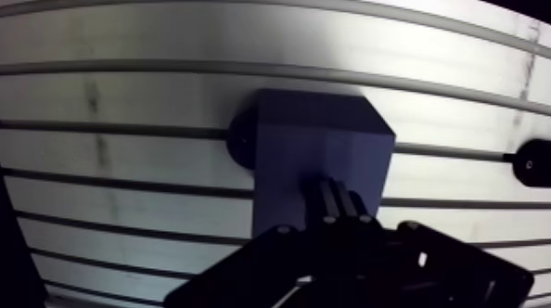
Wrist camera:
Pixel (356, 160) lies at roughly 19 centimetres from the camera.
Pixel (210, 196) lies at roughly 28 centimetres from the camera.
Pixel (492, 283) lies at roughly 10 centimetres from the camera.
